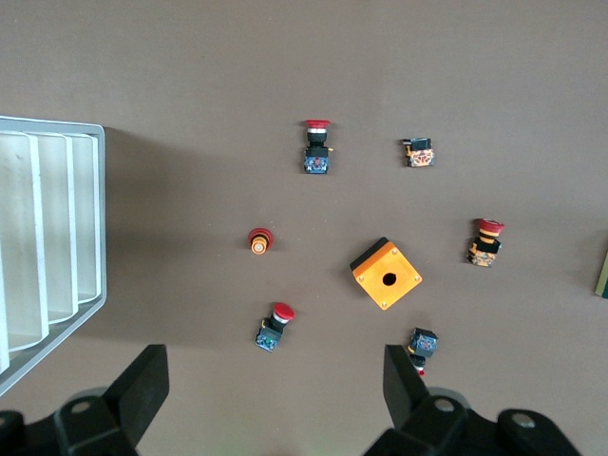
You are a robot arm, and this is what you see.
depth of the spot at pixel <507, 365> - 68cm
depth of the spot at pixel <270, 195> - 58cm
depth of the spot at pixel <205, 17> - 52cm
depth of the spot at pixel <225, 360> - 65cm
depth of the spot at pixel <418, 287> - 63cm
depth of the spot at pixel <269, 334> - 61cm
